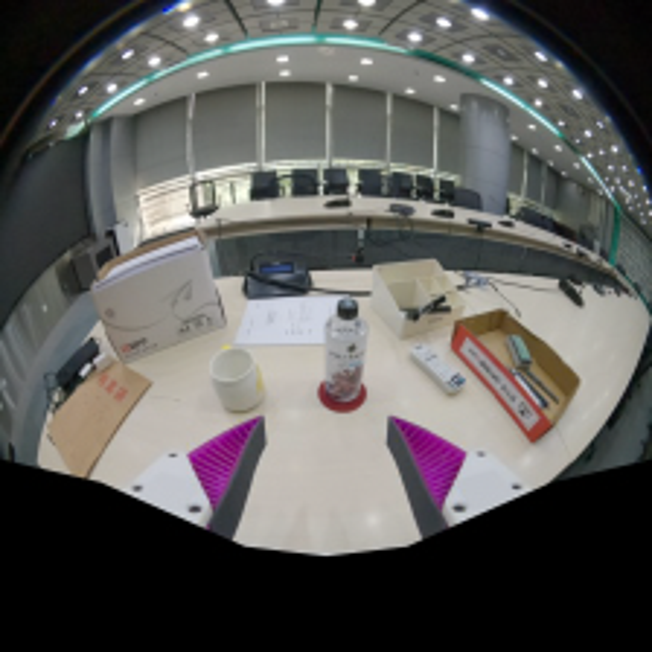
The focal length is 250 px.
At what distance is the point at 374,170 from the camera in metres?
4.532

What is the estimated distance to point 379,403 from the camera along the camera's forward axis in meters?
0.446

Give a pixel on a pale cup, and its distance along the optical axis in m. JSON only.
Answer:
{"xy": [237, 379], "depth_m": 0.379}

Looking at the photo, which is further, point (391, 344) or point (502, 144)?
point (502, 144)

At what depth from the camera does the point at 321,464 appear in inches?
13.78

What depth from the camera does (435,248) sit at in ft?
7.567

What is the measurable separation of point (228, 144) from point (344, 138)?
2.325 m

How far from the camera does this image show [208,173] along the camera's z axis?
12.597 feet

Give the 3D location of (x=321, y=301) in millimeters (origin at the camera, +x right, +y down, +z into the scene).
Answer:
(-17, -67, 726)

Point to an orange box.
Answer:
(513, 374)

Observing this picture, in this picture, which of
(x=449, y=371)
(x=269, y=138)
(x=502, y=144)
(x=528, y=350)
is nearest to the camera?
(x=449, y=371)

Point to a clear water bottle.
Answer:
(344,353)

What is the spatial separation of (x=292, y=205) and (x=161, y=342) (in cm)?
190.5

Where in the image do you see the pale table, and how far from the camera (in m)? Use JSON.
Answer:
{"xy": [327, 481], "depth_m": 0.325}

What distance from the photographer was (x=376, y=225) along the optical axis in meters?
1.807

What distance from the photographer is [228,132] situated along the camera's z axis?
3461 millimetres

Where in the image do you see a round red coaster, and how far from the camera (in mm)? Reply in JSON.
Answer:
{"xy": [344, 406], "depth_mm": 441}

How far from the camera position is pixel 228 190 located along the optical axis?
417.7cm

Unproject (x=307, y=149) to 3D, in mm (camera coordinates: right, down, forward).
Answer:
(-405, -3447, 4141)

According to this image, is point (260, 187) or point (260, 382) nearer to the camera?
point (260, 382)

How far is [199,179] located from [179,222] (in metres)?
0.990

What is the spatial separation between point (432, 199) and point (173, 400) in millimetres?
6334

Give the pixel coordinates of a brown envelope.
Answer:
[94,414]
